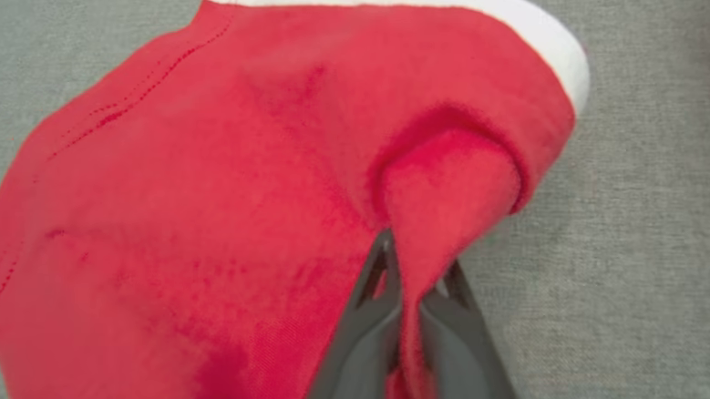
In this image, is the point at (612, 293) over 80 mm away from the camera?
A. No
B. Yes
B
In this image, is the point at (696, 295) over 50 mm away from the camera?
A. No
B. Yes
B
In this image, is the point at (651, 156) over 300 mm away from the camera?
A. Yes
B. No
B
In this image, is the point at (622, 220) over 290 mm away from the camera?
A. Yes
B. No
B
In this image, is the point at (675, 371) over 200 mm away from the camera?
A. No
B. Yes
A
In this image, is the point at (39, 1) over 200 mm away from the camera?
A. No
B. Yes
B
